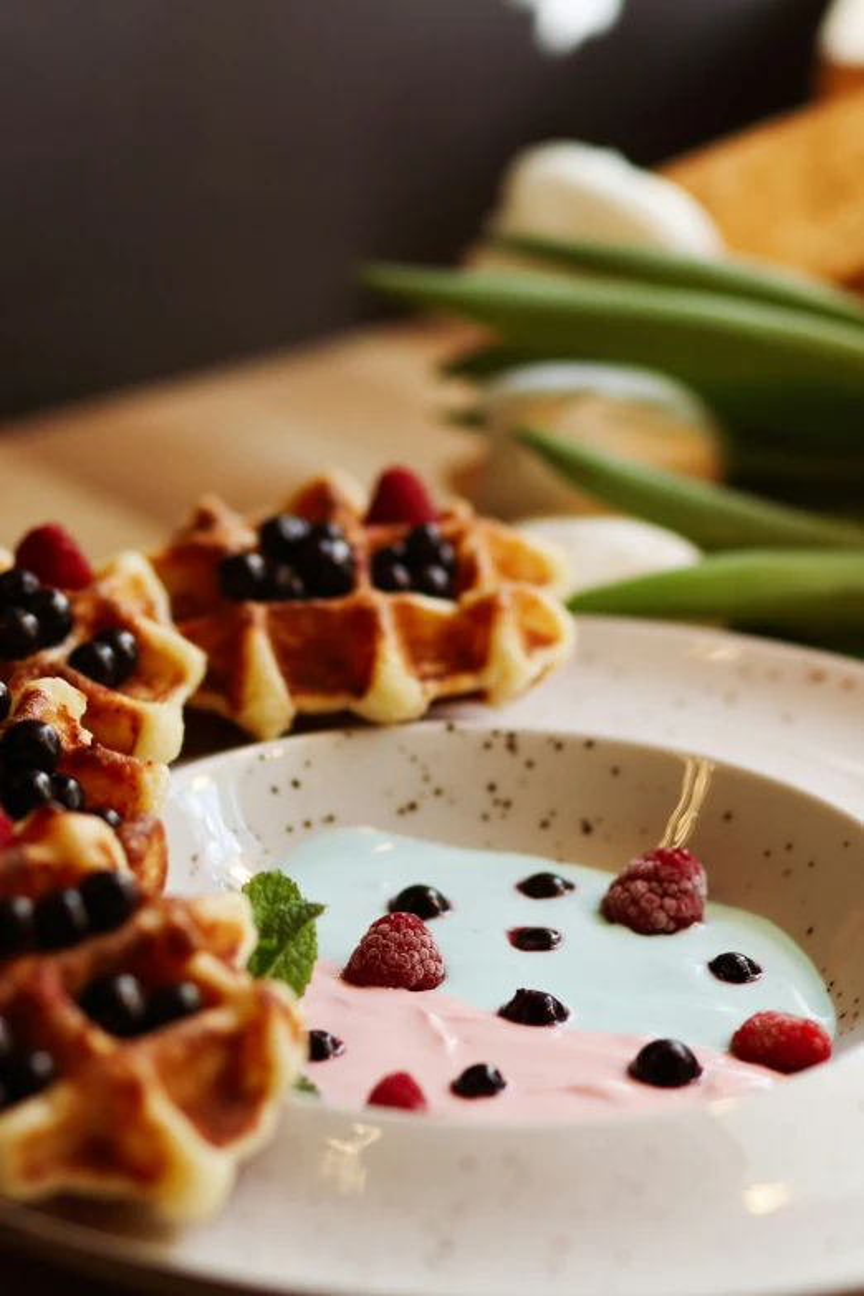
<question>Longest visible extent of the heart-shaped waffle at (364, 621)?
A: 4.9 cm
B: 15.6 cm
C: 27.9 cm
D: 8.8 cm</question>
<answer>D</answer>
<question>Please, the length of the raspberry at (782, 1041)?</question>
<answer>1.8 cm.</answer>
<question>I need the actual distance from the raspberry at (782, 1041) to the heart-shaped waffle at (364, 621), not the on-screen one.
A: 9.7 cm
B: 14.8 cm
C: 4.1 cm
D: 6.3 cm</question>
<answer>B</answer>
